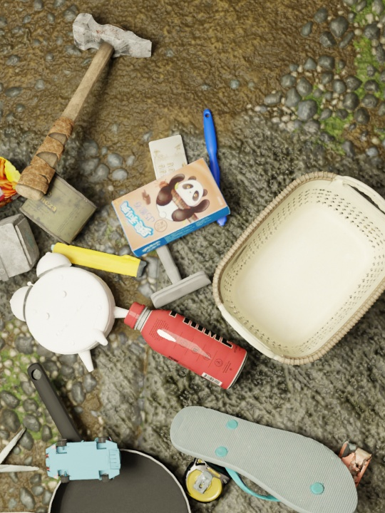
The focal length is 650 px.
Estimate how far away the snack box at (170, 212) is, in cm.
94.9
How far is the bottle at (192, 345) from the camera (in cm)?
92.4
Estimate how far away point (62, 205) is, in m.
0.924
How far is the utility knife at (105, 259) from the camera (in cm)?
98.5
